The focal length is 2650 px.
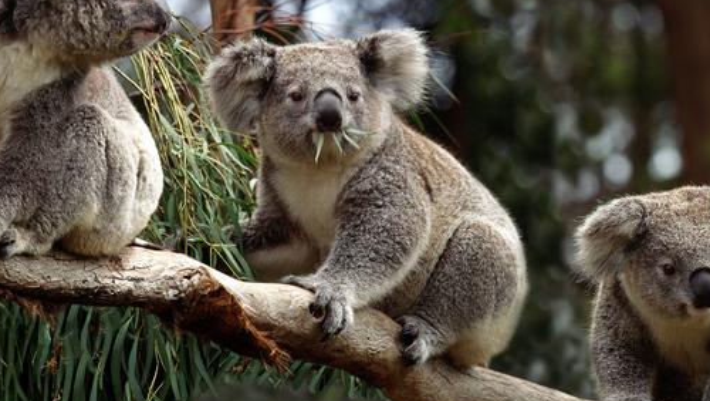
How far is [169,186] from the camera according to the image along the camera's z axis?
1120 cm

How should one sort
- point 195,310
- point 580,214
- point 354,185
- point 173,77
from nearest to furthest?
point 195,310, point 354,185, point 173,77, point 580,214

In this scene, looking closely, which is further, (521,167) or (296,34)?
(521,167)

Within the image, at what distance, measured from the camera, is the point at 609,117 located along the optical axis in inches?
1085

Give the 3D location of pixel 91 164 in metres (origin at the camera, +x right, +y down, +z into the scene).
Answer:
(-0.83, -0.11, 8.34)

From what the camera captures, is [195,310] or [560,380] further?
[560,380]

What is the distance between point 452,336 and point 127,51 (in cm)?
180

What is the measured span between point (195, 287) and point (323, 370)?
3.55 metres

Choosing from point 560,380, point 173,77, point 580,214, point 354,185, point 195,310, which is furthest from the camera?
point 580,214

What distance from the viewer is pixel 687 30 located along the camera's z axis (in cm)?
2521

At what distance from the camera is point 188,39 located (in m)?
12.6

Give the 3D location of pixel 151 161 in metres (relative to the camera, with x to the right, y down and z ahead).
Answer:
(-0.70, -0.13, 9.10)

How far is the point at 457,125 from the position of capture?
69.0 feet

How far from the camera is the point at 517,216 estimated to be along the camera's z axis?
2099 centimetres

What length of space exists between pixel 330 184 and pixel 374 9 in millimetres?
10744

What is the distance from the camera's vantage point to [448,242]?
10361 mm

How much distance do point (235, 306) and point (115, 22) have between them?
1.08 meters

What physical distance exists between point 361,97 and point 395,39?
509mm

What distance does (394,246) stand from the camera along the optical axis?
985cm

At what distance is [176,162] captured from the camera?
11280 mm

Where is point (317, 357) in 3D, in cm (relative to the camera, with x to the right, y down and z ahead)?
(-13, 55, 938)

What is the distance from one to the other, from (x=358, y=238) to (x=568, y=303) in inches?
434

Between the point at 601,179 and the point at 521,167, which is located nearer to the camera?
the point at 521,167
